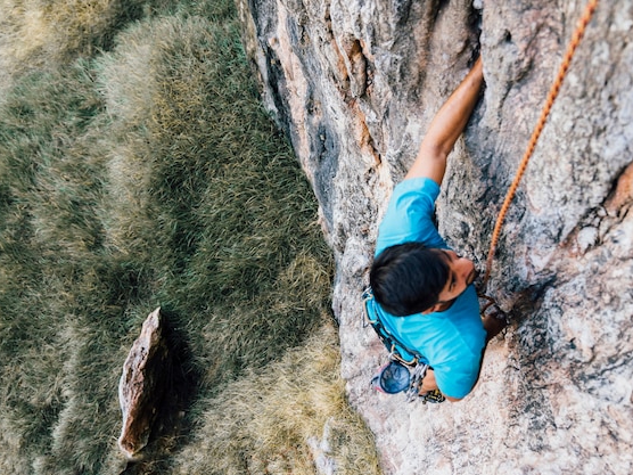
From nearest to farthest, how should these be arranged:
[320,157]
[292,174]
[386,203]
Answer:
[386,203]
[320,157]
[292,174]

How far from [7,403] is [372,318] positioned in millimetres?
4587

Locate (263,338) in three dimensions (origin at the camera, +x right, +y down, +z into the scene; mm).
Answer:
(-480, 922, 4623)

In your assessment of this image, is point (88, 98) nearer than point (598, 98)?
No

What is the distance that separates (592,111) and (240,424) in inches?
151

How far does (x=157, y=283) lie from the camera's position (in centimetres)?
496

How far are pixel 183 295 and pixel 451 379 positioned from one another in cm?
338

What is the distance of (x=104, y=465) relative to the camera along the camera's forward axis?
4.65m

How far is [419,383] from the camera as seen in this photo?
2341 mm

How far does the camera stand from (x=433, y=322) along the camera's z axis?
74.4 inches

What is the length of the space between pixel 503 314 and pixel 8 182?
5505 mm

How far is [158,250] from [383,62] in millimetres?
3328

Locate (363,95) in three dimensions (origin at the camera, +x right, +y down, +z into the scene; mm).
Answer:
(253, -759, 2699)

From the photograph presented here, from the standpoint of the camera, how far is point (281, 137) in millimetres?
5042

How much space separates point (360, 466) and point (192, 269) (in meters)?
2.34

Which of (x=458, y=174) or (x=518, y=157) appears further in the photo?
(x=458, y=174)

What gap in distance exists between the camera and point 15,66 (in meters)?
6.55

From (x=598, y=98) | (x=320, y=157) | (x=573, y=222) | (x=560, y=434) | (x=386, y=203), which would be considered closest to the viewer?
(x=598, y=98)

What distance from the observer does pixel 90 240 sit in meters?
5.12

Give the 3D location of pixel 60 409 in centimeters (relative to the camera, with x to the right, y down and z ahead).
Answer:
(-248, 167, 496)

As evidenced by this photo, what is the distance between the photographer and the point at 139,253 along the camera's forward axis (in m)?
4.95

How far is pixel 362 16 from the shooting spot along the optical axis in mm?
2176

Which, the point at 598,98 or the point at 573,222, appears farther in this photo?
the point at 573,222
